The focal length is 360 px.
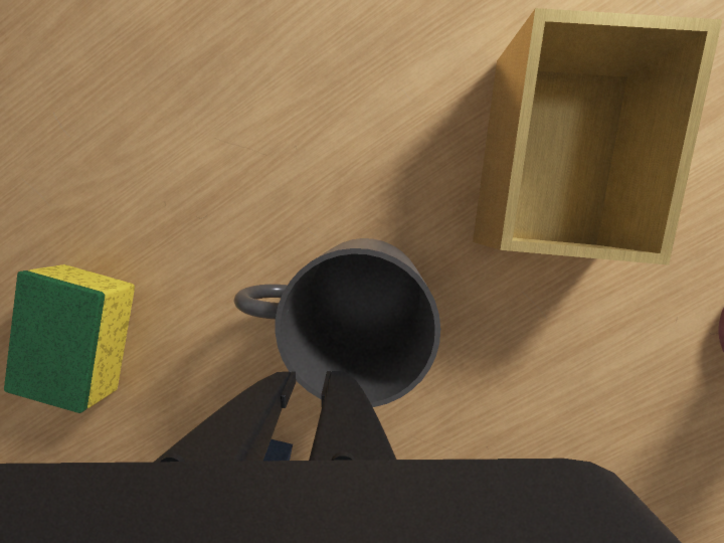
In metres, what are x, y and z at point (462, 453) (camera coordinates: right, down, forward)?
(0.082, 0.150, 0.300)

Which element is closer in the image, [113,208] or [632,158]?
[632,158]

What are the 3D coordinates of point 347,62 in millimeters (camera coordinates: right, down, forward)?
(-10, -149, 260)

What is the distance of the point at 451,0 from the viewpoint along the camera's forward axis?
9.85 inches

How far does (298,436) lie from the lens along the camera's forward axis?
0.306 m

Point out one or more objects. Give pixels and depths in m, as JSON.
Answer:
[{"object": "mug", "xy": [353, 320], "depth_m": 0.284}, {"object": "bin", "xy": [593, 134], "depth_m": 0.255}, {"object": "sponge", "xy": [67, 336], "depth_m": 0.262}]

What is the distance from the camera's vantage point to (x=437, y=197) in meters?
0.270

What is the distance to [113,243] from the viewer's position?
290 millimetres

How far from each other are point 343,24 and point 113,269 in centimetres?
25.8

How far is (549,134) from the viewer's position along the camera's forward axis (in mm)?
257

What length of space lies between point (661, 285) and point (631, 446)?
5.19 inches

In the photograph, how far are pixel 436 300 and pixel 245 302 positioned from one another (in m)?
0.144

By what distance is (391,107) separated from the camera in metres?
0.263

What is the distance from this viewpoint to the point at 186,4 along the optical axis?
10.25 inches

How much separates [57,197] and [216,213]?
128 mm

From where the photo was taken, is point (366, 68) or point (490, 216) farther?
point (366, 68)

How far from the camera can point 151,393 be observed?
308 mm

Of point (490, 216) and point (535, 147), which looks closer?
point (490, 216)
